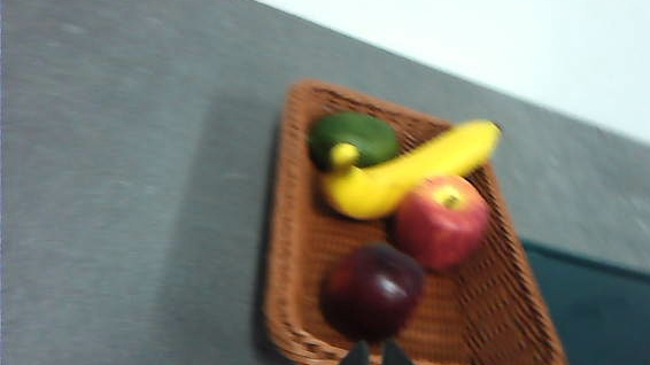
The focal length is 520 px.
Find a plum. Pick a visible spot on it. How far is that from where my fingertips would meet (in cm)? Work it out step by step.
Where the fingertips would meet: pixel (380, 356), depth ≈ 12.3 cm
Plum: pixel (372, 290), depth ≈ 31.8 cm
Ahead = object depth − fingertip depth = 31.8 − 12.3 = 19.5 cm
Right of the fingertips ≈ -0.3 cm
Down from the fingertips ≈ 0.7 cm
Total distance = √(ahead² + right² + down²) = √(19.5² + (-0.3)² + 0.7²) = 19.5 cm
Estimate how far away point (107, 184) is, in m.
0.371
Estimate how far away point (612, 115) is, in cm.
85.3
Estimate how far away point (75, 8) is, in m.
0.503
